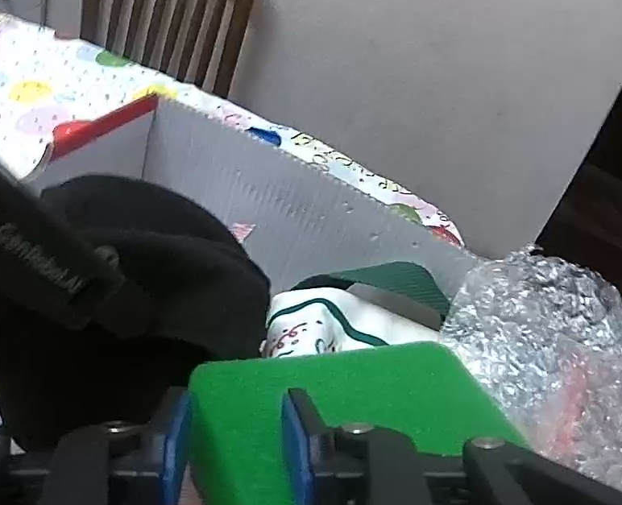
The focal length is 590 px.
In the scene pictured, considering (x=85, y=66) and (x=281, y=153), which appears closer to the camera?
(x=281, y=153)

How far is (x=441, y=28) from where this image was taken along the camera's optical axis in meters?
1.11

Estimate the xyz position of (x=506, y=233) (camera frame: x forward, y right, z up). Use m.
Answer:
(1.311, 0.444, 0.044)

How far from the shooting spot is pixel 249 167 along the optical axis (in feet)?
1.09

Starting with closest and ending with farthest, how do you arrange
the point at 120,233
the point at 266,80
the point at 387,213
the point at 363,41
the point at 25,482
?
the point at 25,482 → the point at 120,233 → the point at 387,213 → the point at 363,41 → the point at 266,80

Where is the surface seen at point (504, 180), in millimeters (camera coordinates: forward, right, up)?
(1246, 421, 156)

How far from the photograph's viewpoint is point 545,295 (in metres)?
0.26

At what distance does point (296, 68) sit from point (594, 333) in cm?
110.0

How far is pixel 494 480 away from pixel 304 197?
256 mm

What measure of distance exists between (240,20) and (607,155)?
86.69 inches

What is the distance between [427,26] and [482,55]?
12.3 centimetres

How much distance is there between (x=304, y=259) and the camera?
0.34 meters

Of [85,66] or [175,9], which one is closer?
[85,66]

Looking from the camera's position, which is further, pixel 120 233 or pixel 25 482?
pixel 120 233

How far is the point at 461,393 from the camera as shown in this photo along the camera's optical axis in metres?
0.18

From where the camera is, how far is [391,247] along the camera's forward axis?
12.43 inches

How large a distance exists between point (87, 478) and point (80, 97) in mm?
504

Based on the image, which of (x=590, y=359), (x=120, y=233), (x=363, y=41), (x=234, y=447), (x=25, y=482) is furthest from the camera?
(x=363, y=41)

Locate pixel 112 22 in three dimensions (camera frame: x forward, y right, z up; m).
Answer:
(1.260, -0.447, 0.535)

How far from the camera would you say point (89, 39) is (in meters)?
1.28

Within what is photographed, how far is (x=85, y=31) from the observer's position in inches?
50.09

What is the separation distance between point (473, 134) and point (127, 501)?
1.22m

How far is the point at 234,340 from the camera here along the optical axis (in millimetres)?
216
